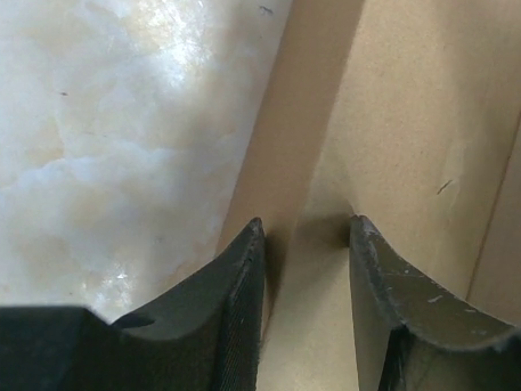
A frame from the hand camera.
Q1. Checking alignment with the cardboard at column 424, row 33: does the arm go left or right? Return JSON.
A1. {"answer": "right"}

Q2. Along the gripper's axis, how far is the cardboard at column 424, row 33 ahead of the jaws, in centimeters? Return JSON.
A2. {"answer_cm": 4.9}

